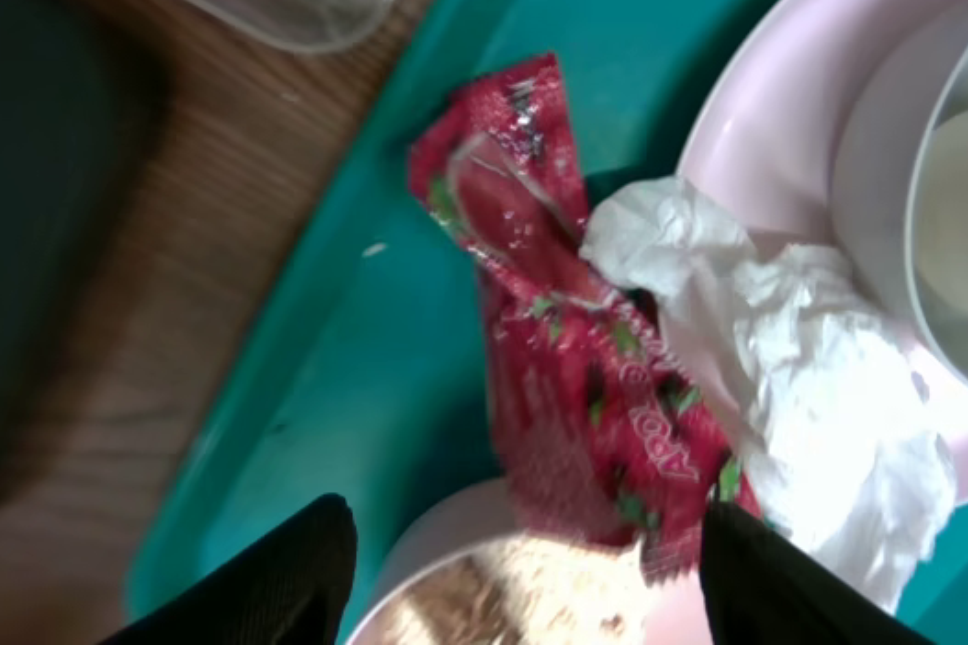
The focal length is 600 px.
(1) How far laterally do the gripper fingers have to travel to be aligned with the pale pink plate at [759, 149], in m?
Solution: right 0.067 m
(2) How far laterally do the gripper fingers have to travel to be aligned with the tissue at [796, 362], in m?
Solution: right 0.064 m
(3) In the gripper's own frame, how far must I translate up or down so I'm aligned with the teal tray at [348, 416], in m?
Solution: down 0.038 m
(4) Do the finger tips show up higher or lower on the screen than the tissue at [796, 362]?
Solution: lower
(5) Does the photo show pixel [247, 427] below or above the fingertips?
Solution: above
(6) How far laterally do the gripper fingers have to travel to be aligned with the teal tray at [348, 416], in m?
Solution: left 0.057 m
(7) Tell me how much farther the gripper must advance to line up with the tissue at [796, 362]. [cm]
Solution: 5.2 cm
